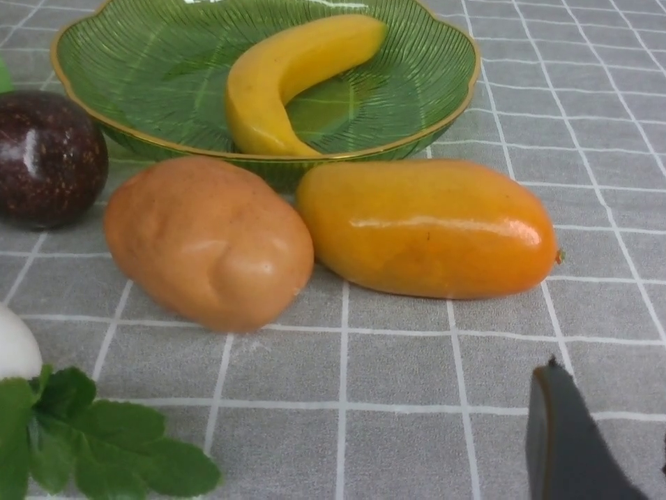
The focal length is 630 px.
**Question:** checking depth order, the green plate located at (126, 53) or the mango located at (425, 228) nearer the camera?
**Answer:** The mango.

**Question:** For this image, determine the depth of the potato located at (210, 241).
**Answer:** Approx. 236 mm.

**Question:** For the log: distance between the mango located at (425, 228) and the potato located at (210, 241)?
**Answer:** Approx. 88 mm.

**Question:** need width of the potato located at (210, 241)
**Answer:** Approx. 84 mm.

